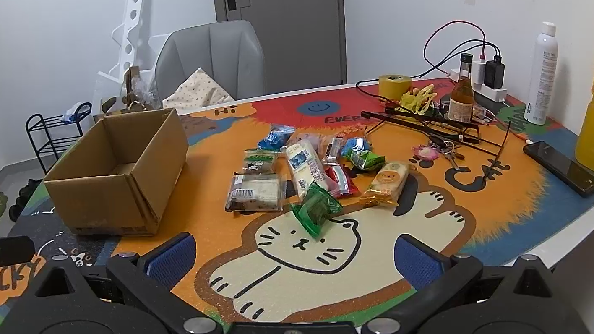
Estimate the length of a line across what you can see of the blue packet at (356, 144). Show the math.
Actual size: about 4.3 cm
Edges: (342, 150), (368, 141)
Size in the image = sqrt((368 - 342)^2 + (150 - 141)^2) = 28 px
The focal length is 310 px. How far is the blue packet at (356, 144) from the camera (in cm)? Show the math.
Depth = focal length * actual size / size in the image = 310 * 4.3 / 28 = 47.6 cm
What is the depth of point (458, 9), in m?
0.888
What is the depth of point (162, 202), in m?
0.392
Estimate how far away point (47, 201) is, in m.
0.464
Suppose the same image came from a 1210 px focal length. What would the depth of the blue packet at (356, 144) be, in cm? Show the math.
Depth = focal length * actual size / size in the image = 1210 * 4.3 / 28 = 185.8 cm
